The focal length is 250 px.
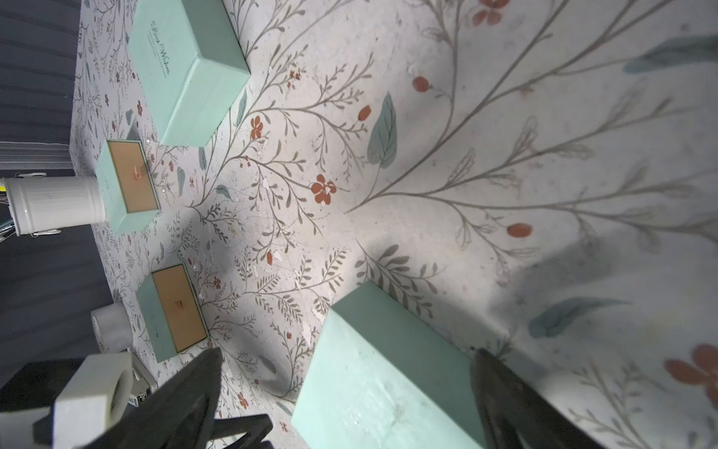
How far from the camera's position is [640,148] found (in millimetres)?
78

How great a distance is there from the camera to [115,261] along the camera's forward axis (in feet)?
1.749

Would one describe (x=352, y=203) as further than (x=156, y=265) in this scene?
No

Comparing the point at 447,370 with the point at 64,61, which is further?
the point at 64,61

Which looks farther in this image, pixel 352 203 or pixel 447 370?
pixel 352 203

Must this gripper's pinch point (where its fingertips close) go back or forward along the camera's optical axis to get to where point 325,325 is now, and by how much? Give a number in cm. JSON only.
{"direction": "forward", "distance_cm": 2.5}

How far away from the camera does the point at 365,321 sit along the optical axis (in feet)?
0.386

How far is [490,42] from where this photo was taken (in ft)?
0.317

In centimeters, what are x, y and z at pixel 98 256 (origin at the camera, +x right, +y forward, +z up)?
(-65.8, 66.4, -9.1)

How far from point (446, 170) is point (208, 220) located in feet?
0.776

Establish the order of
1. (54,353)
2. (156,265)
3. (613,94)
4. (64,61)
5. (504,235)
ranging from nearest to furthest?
1. (613,94)
2. (504,235)
3. (156,265)
4. (64,61)
5. (54,353)

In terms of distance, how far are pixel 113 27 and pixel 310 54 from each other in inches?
14.37

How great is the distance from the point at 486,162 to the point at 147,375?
26.78 inches

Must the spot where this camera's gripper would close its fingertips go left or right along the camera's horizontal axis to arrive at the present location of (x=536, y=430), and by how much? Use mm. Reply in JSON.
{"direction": "right", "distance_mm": 47}

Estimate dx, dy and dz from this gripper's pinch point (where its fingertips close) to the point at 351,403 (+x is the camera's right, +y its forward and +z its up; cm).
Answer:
(0.1, 2.3, -3.0)

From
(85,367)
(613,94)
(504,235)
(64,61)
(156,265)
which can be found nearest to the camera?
(613,94)

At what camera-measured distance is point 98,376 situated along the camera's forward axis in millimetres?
126

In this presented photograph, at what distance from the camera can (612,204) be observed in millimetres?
84

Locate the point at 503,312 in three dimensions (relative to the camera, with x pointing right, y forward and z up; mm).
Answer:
(68, 109, -37)

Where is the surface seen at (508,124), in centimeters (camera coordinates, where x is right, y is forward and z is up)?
(6.2, 9.7, 3.4)

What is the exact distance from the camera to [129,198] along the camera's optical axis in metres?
0.307

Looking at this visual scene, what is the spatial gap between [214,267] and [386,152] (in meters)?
0.224

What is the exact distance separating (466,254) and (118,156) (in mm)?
401

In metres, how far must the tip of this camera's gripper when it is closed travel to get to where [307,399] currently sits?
0.059

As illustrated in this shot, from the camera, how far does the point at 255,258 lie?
0.217 metres

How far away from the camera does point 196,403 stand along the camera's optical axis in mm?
81

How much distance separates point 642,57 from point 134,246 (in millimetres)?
582
